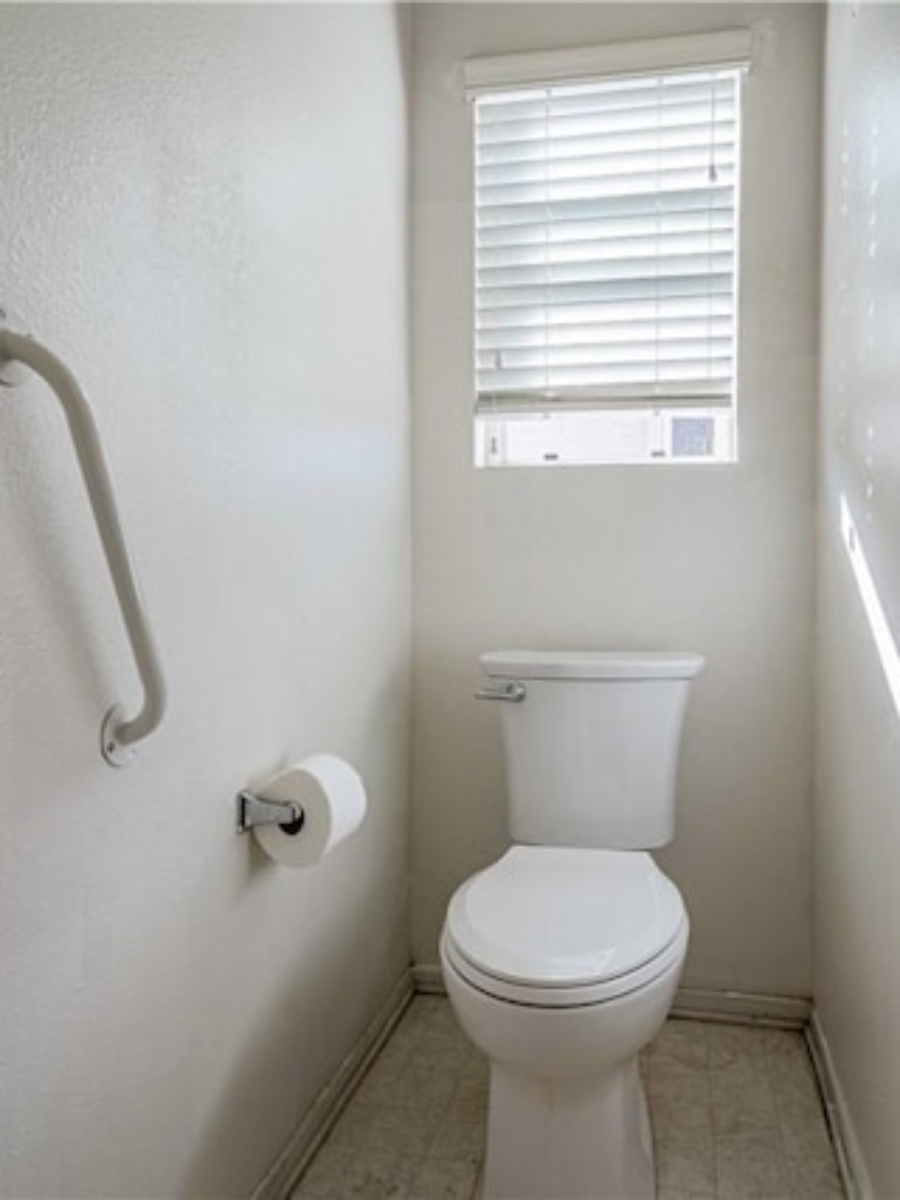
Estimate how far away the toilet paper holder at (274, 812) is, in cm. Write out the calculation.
Edge pixels: (235, 810), (305, 814)
Physical size ≈ 9.9 cm
Size in the image = √((305 − 235)² + (814 − 810)²) = 70 px
Focal length ≈ 790 px
Depth = focal length × physical size / size in the image = 790 × 9.9 / 70 = 111.7 cm
